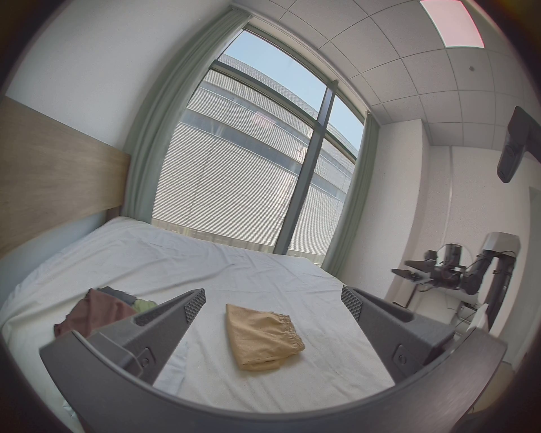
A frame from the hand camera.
point (150, 204) range from camera: 958 mm
point (233, 204) observed depth: 1376 mm
lens-to-point (333, 307) distance: 750 mm
estimated depth of point (181, 236): 1043 mm
spatial distance point (187, 203) to point (167, 183): 248 mm
farther one between point (187, 203) and point (358, 207): point (358, 207)
Distance (point (233, 204), point (181, 236)): 550 mm
